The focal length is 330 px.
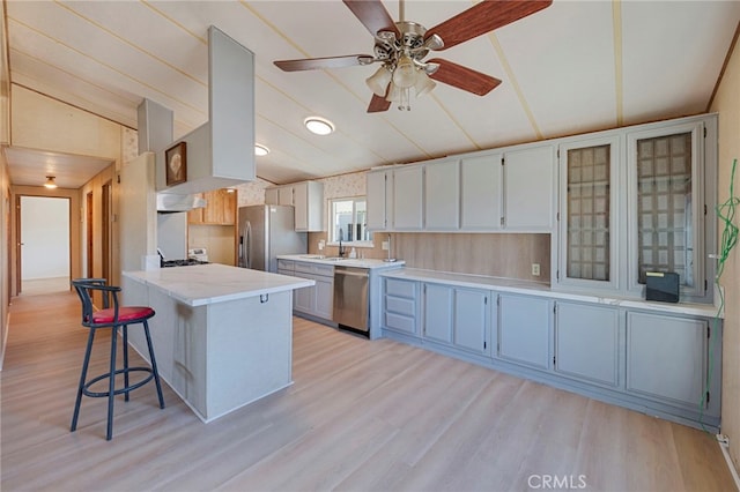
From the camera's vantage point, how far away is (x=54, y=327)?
168 inches

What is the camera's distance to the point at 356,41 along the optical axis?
2242mm

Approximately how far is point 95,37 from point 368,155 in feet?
8.97

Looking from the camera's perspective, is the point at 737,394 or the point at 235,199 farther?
the point at 235,199

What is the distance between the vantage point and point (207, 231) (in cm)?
579

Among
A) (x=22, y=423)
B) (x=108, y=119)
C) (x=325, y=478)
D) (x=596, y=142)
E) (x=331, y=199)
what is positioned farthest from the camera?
(x=331, y=199)

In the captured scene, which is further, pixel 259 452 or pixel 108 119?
pixel 108 119

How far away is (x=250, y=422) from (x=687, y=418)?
2.95 metres

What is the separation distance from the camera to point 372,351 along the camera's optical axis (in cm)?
353

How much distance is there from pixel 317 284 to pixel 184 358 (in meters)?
2.26

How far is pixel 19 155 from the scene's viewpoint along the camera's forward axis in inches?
158

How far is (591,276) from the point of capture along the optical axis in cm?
275

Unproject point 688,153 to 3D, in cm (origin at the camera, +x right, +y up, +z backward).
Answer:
(227, 66, -232)

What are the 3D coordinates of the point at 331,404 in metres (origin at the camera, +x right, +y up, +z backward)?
(-0.29, -1.19, -2.43)

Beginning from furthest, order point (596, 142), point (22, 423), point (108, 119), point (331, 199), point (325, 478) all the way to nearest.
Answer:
point (331, 199) → point (108, 119) → point (596, 142) → point (22, 423) → point (325, 478)

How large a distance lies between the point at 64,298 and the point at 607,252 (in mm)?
8417

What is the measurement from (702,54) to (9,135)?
5.94 m

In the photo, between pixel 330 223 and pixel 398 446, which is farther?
pixel 330 223

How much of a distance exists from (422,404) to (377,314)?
1599 millimetres

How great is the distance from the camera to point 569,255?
2.86m

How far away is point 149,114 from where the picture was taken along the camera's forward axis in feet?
11.7

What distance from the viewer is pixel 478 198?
338cm

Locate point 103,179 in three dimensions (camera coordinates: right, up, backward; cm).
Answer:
(-411, 102, -502)
